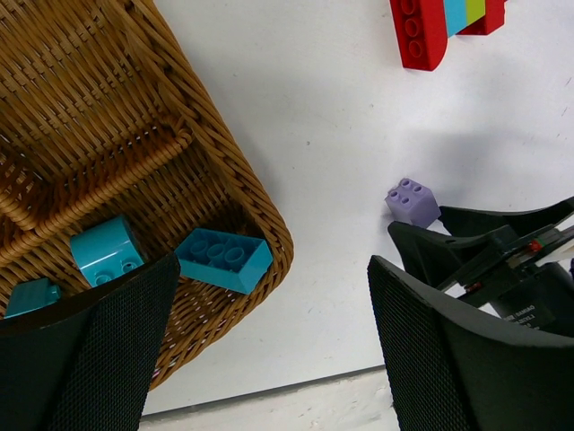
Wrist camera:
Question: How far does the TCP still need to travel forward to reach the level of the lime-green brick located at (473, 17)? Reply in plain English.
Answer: To be level with the lime-green brick located at (473, 17), the gripper must still advance 198mm.

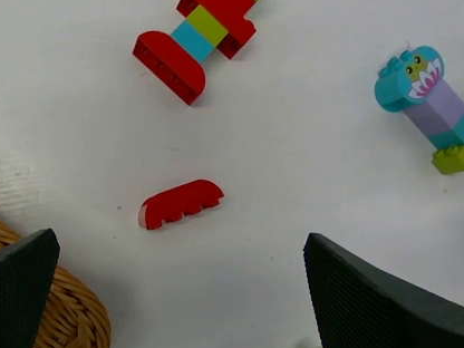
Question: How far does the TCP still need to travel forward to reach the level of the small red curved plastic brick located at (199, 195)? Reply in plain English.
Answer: To be level with the small red curved plastic brick located at (199, 195), the gripper must still advance 122mm.

